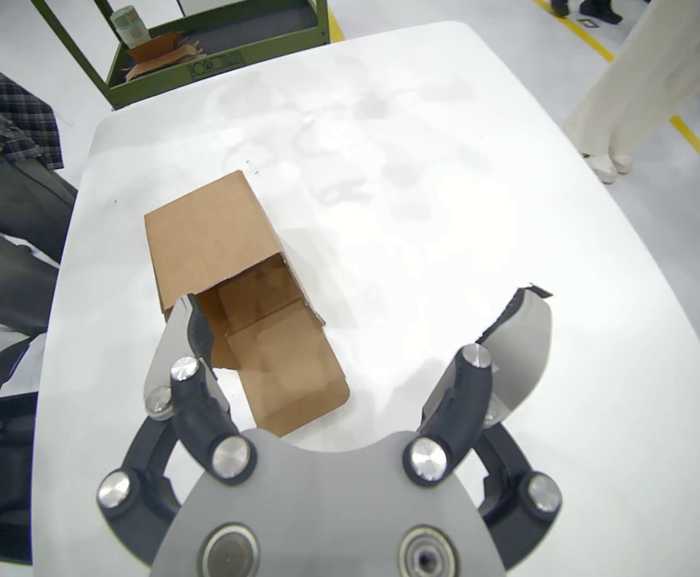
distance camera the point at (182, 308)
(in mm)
Looks like 102 mm.
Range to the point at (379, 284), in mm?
240 mm, roughly.
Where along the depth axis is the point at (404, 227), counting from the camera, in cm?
I'd estimate 25.9 cm.
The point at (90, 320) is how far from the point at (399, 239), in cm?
Straight line: 32.9 cm.
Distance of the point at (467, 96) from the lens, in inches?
Its depth is about 12.5 in.
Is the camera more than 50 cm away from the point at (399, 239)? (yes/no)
no
